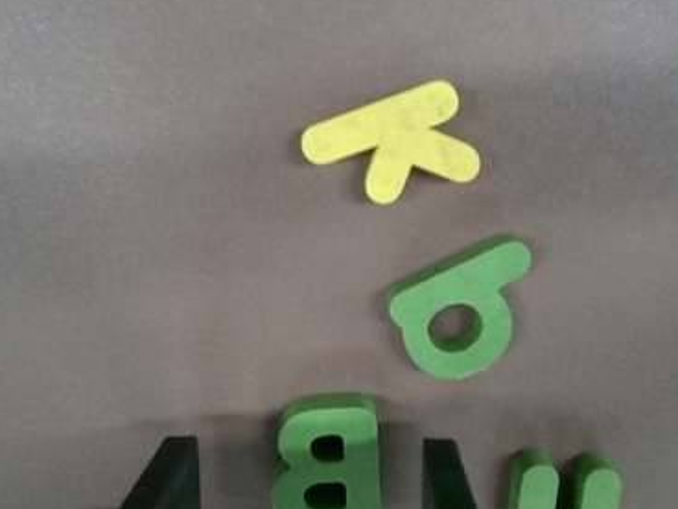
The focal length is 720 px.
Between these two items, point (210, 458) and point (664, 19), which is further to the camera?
point (210, 458)

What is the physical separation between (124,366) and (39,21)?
77 millimetres

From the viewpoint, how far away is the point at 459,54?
149 millimetres

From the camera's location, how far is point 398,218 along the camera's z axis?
15.7cm

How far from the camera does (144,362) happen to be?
16.4 cm

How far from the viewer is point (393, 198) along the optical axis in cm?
14.8

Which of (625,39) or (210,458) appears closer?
(625,39)

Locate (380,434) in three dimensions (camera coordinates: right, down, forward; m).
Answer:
(0.010, 0.042, 0.167)

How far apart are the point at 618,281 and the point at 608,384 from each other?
24mm

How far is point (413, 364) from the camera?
0.164 m

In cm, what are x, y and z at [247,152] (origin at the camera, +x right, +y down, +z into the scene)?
(-2.0, -2.2, 15.4)

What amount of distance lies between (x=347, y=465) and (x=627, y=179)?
0.088 meters

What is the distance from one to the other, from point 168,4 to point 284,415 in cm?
9.3

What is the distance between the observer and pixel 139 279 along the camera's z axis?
6.30 inches

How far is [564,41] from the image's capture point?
14.8 cm

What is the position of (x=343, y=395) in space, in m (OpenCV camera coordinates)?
(0.001, 0.032, 0.164)

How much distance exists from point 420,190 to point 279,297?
3.9 cm

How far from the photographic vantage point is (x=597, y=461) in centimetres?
16.4

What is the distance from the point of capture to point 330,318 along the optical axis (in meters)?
0.161

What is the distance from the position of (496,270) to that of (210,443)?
77mm
